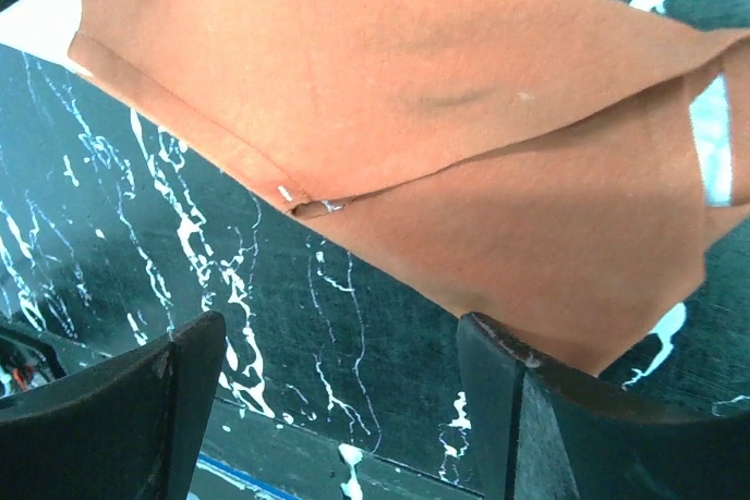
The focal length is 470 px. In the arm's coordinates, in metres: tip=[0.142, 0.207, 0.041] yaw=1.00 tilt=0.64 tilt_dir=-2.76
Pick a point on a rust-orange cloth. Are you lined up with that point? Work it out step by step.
Rust-orange cloth: pixel (460, 131)
Spot straight below the gripper: (384, 279)
Gap right in the image ≈ 0.025 m
Gap up in the image ≈ 0.058 m
Image right, in the arm's axes = (cos(yaw), sin(yaw)) = (cos(1.00), sin(1.00)) = (0.540, 0.841)
Image up, in the arm's axes = (-sin(yaw), cos(yaw)) = (-0.841, 0.540)
Move = gap right × image right + gap up × image up = 0.025 × (0.540, 0.841) + 0.058 × (-0.841, 0.540) = (-0.035, 0.052) m
New position = tip + move = (0.142, 0.207) + (-0.035, 0.052) = (0.107, 0.259) m
Length of the move = √((-0.035)² + 0.052²) = 0.063 m
Lined up (within 0.02 m)? 0.063 ≥ 0.02, so no
